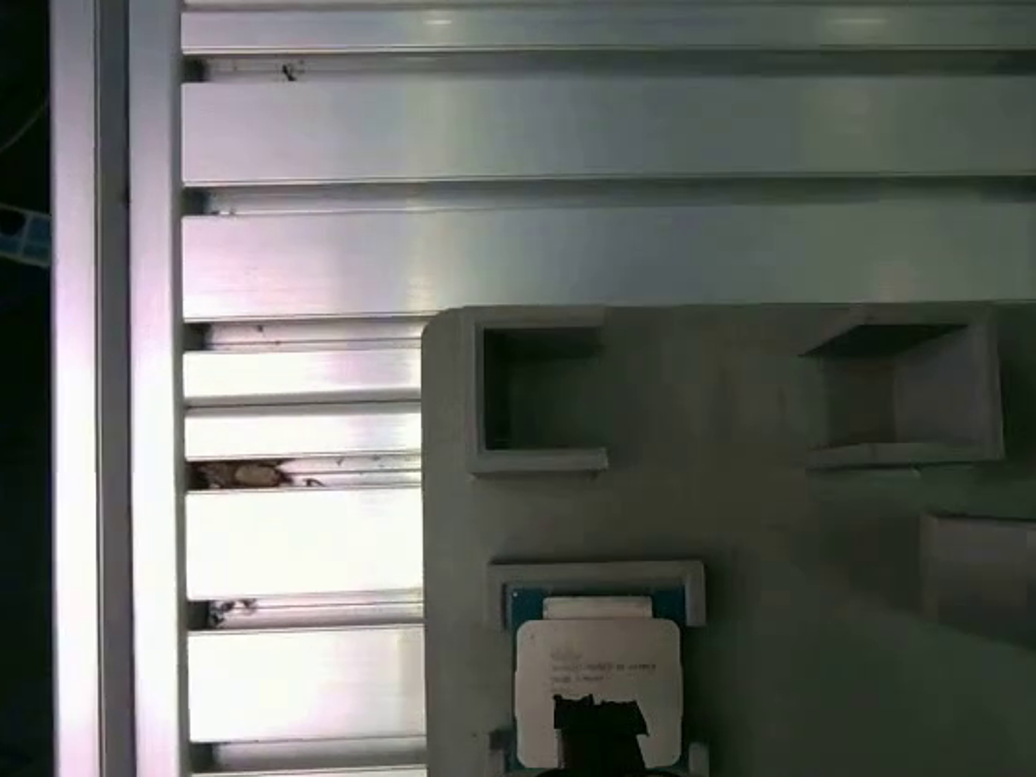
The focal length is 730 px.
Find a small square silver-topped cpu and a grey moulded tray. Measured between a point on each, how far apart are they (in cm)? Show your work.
Small square silver-topped cpu: pixel (614, 659), depth ≈ 18.9 cm
Grey moulded tray: pixel (909, 377), depth ≈ 20.0 cm
Difference across the image ≈ 11.1 cm
Depth difference = 20.0 − 18.9 = 1.1 cm
Straight-line distance = √(difference across the image² + depth difference²) = √(11.1² + 1.1²) = 11.2 cm
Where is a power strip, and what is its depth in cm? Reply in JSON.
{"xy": [26, 248], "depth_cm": 99.3}
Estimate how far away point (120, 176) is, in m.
0.212
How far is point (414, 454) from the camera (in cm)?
21.1
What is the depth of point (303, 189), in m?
0.212
